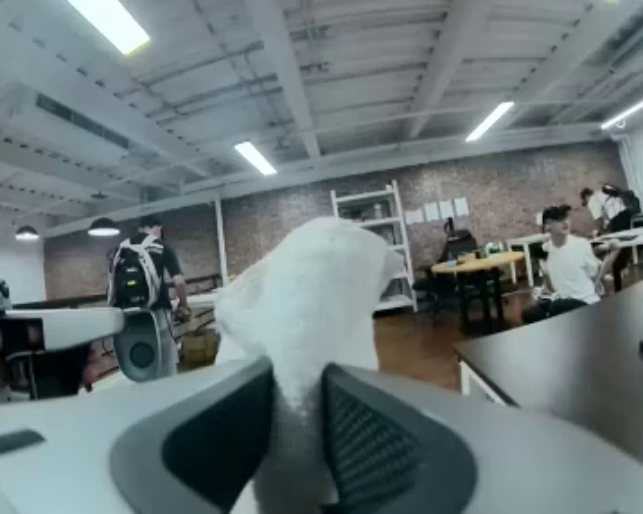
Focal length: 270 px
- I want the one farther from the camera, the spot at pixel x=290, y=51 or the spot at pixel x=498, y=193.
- The spot at pixel x=498, y=193
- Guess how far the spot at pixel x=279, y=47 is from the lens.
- 1.67 meters
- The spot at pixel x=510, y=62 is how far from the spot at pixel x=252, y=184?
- 4.44 meters
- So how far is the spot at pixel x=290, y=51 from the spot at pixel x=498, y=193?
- 4.47 meters
